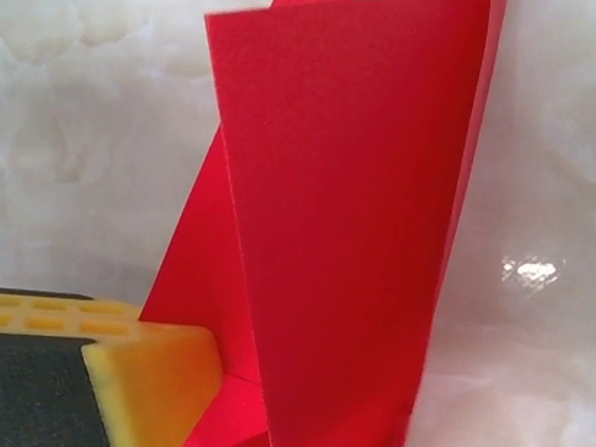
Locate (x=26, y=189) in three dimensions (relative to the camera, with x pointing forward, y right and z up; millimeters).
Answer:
(197, -95, 12)

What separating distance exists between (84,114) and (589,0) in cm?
14.5

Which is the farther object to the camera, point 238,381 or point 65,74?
point 65,74

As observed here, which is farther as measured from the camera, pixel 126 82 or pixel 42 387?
pixel 126 82

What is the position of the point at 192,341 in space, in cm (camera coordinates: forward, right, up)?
(12.3, -2.3, -2.6)

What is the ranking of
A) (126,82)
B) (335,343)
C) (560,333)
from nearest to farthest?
1. (335,343)
2. (560,333)
3. (126,82)

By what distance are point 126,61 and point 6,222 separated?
7.6cm

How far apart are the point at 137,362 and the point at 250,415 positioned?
0.04 meters

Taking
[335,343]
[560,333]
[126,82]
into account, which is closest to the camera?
[335,343]

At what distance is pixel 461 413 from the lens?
13.2 cm

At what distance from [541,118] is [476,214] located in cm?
2.4

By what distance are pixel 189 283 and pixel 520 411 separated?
8.0 cm

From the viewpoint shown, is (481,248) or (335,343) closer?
(335,343)

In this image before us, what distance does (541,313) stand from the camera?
0.12m

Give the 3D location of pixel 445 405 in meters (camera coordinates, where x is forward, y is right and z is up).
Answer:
(0.133, 0.035, -0.044)

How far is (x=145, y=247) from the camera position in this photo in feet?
0.57

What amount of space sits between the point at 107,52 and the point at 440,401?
0.14 meters

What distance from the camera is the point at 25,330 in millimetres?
107

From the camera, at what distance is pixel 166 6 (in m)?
0.17

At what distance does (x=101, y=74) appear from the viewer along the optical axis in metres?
0.18

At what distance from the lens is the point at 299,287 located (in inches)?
3.49

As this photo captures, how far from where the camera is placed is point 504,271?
0.13m

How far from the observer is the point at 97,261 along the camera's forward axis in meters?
0.18
